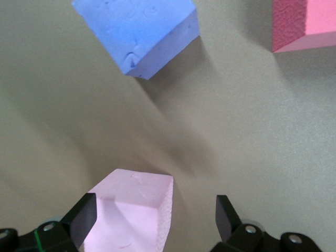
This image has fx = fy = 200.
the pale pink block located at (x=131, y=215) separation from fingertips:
2.2 cm
